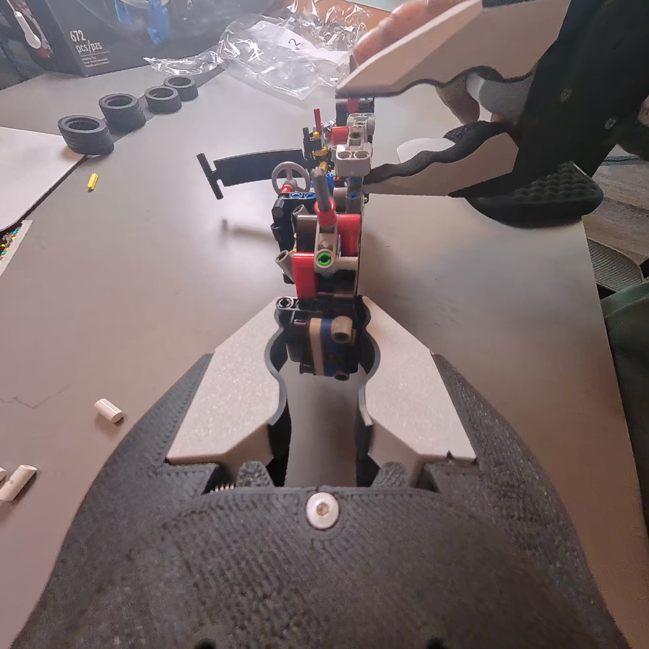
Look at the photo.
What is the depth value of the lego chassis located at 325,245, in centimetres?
10.1 cm.

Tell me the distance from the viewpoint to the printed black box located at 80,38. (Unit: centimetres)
37.2 cm.

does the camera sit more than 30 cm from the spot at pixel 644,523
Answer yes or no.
No.

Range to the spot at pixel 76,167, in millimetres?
295 mm.

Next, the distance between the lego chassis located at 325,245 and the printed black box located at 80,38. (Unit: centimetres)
56.1 cm.

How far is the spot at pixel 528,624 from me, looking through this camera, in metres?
0.038 m.

